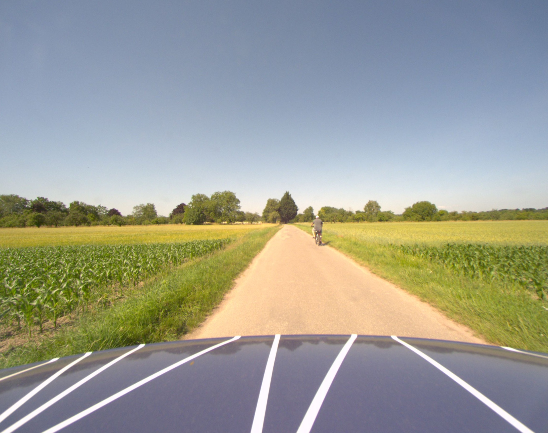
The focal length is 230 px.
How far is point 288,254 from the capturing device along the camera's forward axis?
1074 centimetres

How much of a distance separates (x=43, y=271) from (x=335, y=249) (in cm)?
1195

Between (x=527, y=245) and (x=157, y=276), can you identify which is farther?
(x=527, y=245)

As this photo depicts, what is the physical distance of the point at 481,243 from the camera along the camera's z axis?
14.1m

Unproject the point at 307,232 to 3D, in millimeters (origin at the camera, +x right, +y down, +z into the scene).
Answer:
(4329, 2036, 28896)

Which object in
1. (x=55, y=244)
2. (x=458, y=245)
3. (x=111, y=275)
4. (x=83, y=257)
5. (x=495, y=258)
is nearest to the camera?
(x=111, y=275)

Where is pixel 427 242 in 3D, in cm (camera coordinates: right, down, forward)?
(978, 167, 1414)

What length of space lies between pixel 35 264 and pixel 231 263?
9.31 m

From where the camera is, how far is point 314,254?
10412 millimetres

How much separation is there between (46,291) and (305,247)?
10.4 m

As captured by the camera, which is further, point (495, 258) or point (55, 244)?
point (55, 244)

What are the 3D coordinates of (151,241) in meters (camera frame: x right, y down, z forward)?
(-11.40, 2.30, 21.33)

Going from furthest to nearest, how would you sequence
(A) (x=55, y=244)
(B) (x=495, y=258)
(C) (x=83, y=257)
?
(A) (x=55, y=244), (C) (x=83, y=257), (B) (x=495, y=258)

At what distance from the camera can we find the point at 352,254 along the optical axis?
31.0 feet

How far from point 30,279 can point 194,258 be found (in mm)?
4973

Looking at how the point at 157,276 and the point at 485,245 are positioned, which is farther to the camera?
the point at 485,245

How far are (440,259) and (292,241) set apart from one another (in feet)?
29.9

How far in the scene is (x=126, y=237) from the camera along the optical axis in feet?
81.9

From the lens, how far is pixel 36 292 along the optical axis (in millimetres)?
6138

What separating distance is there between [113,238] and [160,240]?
7.31 m

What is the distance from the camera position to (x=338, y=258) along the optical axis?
9.33m

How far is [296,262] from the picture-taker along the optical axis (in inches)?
334

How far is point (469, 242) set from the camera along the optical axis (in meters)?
14.0
